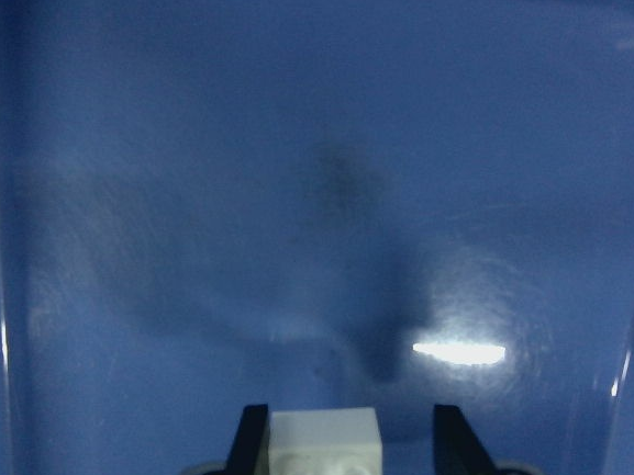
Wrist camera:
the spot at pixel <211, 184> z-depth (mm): 166
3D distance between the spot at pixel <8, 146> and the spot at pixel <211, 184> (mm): 65
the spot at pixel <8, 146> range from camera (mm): 162
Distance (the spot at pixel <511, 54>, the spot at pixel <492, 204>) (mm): 47
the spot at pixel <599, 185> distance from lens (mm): 168
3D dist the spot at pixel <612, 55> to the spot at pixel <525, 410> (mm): 123
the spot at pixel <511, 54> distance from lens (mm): 160
